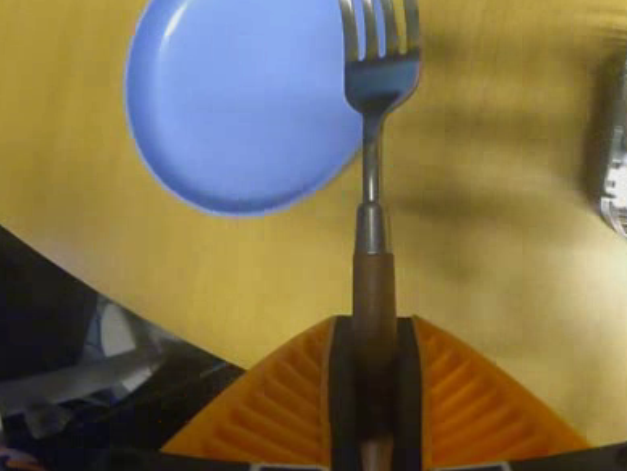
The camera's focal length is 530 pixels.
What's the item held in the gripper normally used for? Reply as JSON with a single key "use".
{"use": "picking up and eating food"}
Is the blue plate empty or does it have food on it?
Empty, from what's visible
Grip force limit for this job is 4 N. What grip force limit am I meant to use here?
Keep the grip force to 4 N at most.
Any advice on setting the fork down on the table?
Lower it slowly and lay it flat before opening the fingers, so the tines don't scratch or knock anything.
Which object, the point at (x=323, y=441) or the blue plate @ (x=231, y=76), has more distance to the camera?
The blue plate @ (x=231, y=76).
